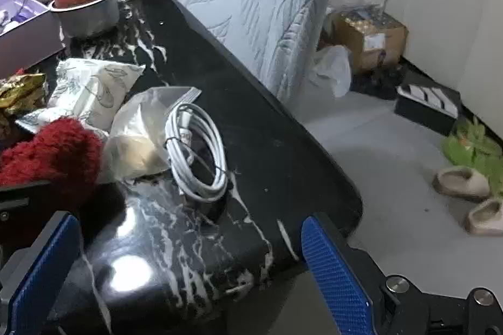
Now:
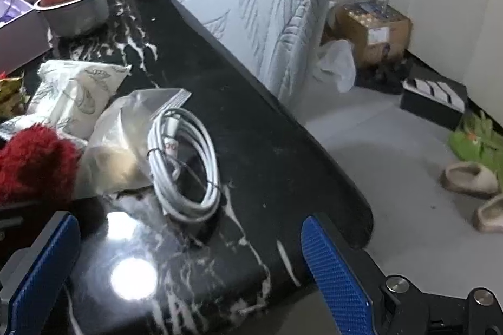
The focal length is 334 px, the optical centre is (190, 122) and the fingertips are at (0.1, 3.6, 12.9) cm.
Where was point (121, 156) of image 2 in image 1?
[141, 145]
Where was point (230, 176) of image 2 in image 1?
[236, 164]
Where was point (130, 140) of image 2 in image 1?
[149, 131]
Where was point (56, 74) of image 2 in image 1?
[77, 71]
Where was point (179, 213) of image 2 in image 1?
[194, 193]
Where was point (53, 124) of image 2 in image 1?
[77, 116]
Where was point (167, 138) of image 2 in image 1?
[182, 129]
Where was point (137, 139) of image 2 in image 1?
[154, 131]
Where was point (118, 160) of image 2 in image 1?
[138, 148]
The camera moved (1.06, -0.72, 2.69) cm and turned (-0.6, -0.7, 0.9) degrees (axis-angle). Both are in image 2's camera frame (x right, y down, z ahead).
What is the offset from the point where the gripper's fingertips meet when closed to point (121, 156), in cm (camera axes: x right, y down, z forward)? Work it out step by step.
Same point in image 1: (141, 145)
Lens distortion: small
Without the rotation = (141, 145) rotated by (0.6, 0.7, -0.9) degrees = (146, 142)
Disparity in x = 146 - 121 = 25 px
Pixels from centre = 146 - 190 = -44 px
Depth = (focal length * move right - pixels from centre * move ahead) / disparity = (334 * 1.06 - (-44) * 2.69) / 25 = (354.04 - (-118.36)) / 25 = 472.4 / 25 = 18.9 cm
Right of the camera = (x - centre x) * depth / focal length = (121 - 190) * 18.9 / 334 = -3.9 cm
Down from the camera = (y - centre y) * depth / focal length = (156 - 122) * 18.9 / 334 = 1.9 cm
From the fingertips = (right, down, depth) - fingertips = (-3.9, 1.9, 18.9) - (0.1, 3.6, 12.9) = (-4.0, -1.7, 6.0) cm
Would closing now pinch that exact spot? no
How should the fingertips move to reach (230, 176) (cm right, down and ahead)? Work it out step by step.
Same point in image 1: (236, 164)
Lens distortion: small
Without the rotation = (236, 164) rotated by (0.6, 0.7, -0.9) degrees = (241, 160)
Disparity in y = 160 - 176 = -16 px
Pixels from centre = 160 - 122 = 38 px
Depth = (focal length * move down - pixels from centre * move ahead) / disparity = (334 * (-0.72) - 38 * 2.69) / (-16) = (-240.48 - 102.22) / (-16) = -342.7 / (-16) = 21.4 cm
Right of the camera = (x - centre x) * depth / focal length = (230 - 190) * 21.4 / 334 = 2.6 cm
Down from the camera = (y - centre y) * depth / focal length = (176 - 122) * 21.4 / 334 = 3.5 cm
From the fingertips = (right, down, depth) - fingertips = (2.6, 3.5, 21.4) - (0.1, 3.6, 12.9) = (2.5, -0.1, 8.5) cm
Would closing now pinch that exact spot? no
